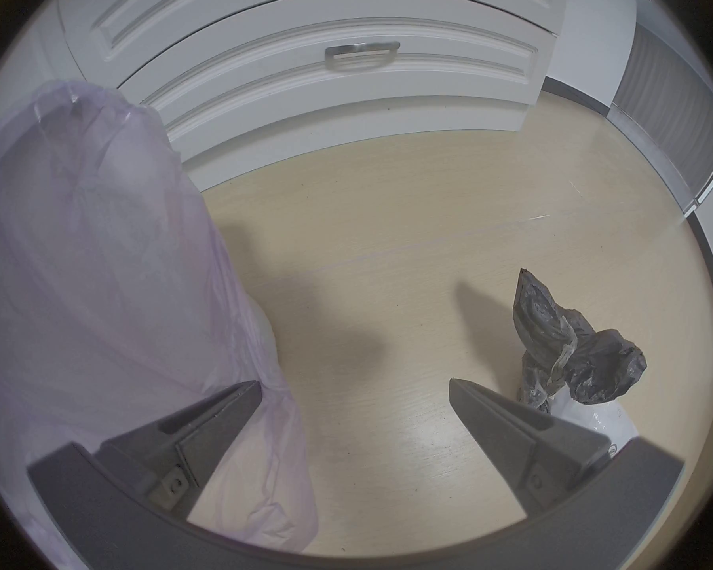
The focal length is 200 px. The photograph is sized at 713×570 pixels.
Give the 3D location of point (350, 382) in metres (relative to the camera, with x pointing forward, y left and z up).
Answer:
(0.190, 0.006, -0.096)

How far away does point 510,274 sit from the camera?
21.7 centimetres

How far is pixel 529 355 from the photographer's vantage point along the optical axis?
0.13 metres

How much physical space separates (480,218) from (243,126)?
39.0 centimetres

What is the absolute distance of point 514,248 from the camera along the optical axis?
0.23 metres

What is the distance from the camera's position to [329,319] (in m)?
0.22

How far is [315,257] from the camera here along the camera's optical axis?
250 mm

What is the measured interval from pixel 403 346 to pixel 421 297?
5.6cm

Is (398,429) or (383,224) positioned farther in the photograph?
(383,224)

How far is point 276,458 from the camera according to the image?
161 mm

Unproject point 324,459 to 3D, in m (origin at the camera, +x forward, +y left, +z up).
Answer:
(0.161, 0.030, -0.168)

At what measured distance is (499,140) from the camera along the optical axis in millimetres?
334

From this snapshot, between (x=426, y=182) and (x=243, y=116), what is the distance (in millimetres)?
308

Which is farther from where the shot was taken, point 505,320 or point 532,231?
point 532,231

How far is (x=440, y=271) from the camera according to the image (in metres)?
0.23

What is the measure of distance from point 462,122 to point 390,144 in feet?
0.58

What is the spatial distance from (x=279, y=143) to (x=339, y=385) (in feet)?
1.28

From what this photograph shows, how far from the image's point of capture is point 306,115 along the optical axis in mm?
272

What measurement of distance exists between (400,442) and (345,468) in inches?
2.31

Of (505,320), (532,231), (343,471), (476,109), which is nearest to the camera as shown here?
(343,471)

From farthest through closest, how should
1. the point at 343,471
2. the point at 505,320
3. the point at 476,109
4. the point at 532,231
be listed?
1. the point at 476,109
2. the point at 532,231
3. the point at 505,320
4. the point at 343,471

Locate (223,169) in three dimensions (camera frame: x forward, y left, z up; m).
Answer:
(0.313, 0.252, 0.220)

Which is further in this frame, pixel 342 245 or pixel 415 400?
pixel 342 245
